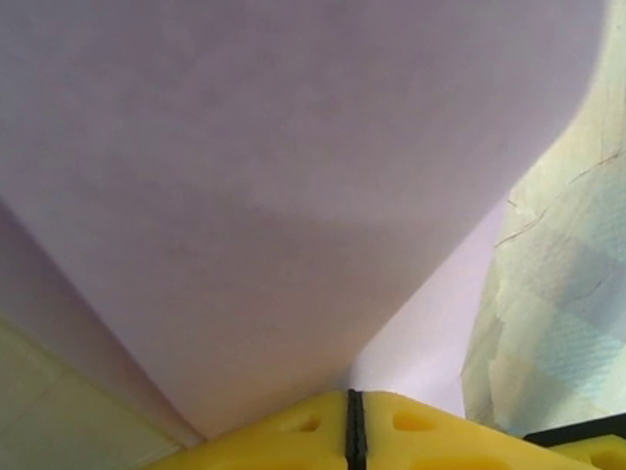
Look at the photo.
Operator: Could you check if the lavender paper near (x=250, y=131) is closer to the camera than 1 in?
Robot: No.
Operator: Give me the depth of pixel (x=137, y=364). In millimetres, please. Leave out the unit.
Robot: 62
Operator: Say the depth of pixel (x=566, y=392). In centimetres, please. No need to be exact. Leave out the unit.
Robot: 21
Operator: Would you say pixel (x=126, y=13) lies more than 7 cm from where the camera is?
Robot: No.
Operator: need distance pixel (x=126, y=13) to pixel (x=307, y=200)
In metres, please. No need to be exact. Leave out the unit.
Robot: 0.03
